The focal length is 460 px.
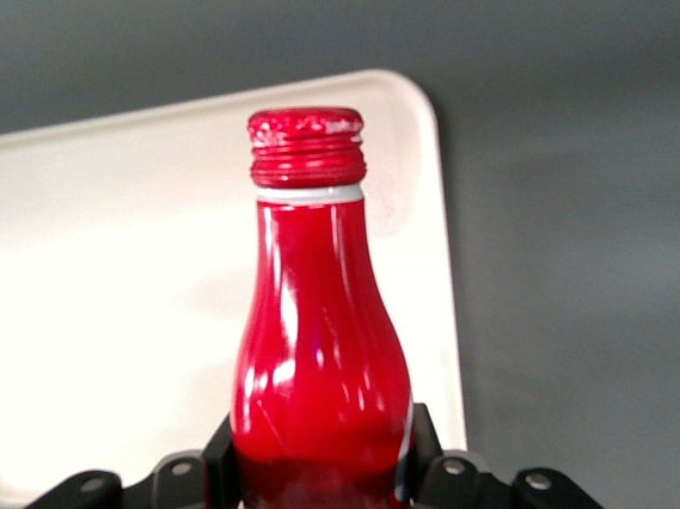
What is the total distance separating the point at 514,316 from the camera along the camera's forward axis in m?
0.27

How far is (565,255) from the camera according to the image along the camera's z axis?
25.9 centimetres

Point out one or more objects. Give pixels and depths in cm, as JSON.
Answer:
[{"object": "tray", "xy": [110, 280], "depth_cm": 31.3}, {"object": "bottle", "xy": [313, 339], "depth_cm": 11.2}]

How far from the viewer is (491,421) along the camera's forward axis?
27.8 cm

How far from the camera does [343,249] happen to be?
0.11m

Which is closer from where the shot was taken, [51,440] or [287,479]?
[287,479]

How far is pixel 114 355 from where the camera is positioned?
31.9 centimetres

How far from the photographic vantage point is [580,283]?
259 mm

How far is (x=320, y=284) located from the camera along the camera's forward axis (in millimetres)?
111

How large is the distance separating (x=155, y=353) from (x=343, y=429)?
9.39 inches

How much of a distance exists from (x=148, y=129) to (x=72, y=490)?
245 millimetres

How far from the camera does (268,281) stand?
11.6 cm

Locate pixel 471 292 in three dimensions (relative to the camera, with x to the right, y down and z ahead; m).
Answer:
(0.078, 0.023, 0.272)

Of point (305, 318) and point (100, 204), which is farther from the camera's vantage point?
point (100, 204)

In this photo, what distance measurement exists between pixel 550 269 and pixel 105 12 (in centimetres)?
31.2

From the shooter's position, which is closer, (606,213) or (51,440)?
(606,213)

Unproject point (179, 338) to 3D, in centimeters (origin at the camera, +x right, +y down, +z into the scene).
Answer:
(-10.7, 5.6, 30.8)

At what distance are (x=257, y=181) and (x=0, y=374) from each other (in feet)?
1.11
